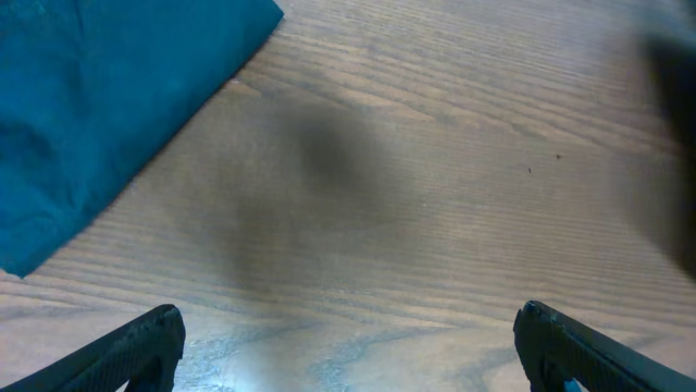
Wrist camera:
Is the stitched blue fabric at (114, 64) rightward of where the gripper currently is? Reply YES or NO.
NO
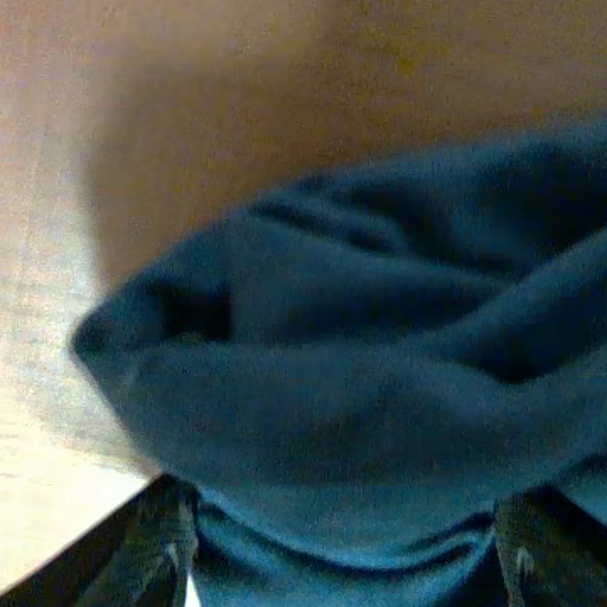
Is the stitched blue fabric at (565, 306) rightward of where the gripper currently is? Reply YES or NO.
YES
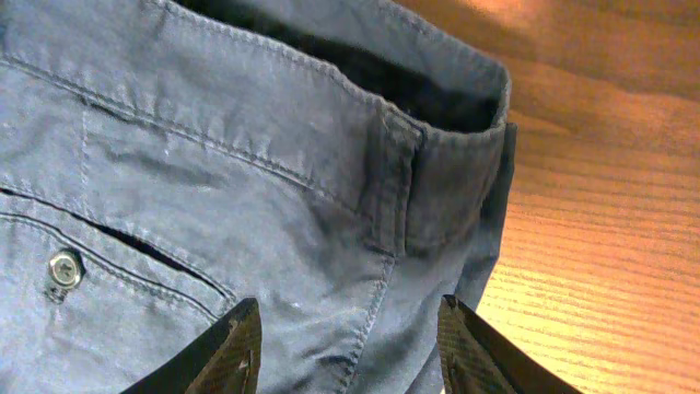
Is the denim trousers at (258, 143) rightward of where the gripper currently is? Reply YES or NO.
NO
